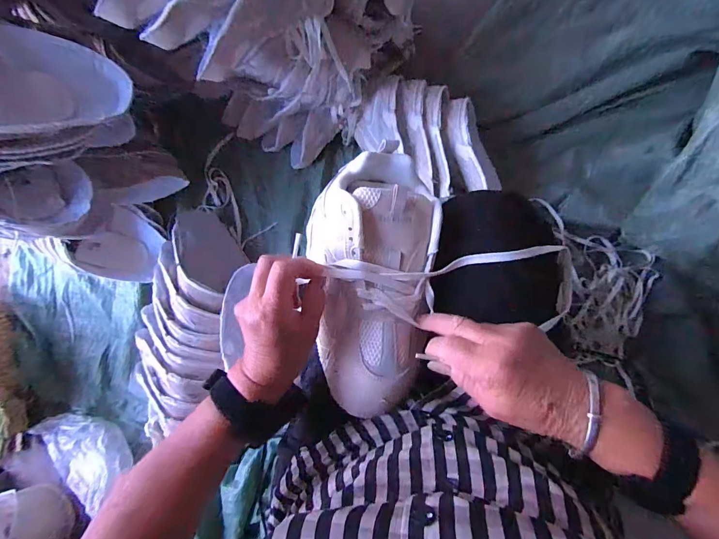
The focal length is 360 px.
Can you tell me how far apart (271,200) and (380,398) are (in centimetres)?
57.6

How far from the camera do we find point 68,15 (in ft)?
2.07

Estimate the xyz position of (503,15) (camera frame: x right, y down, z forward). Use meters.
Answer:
(0.298, -0.525, 0.750)

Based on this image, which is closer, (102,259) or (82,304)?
(102,259)

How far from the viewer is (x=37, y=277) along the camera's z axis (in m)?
0.86

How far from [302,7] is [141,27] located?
191 millimetres

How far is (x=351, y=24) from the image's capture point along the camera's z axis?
53.5cm

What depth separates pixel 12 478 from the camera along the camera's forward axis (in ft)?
2.76

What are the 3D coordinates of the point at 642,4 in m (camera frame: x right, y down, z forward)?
(0.550, -0.515, 0.704)

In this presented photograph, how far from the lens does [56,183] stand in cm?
56.7

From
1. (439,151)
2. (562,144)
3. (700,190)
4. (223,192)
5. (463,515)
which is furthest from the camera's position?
(223,192)

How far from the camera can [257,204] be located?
81.0cm

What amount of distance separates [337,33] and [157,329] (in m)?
0.61

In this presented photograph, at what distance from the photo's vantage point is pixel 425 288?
35.0cm

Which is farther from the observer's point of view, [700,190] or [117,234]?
[117,234]

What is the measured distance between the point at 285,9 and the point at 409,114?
253mm

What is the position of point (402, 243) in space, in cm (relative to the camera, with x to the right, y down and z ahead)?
(3.9, -2.4, 33.3)

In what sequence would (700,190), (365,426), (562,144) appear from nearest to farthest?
(365,426)
(700,190)
(562,144)

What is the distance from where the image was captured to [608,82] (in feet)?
2.28

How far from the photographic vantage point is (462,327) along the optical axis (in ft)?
1.00

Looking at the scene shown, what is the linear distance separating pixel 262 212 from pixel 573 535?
2.450 feet

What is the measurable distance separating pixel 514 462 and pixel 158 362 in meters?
0.65

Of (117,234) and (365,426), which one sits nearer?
(365,426)
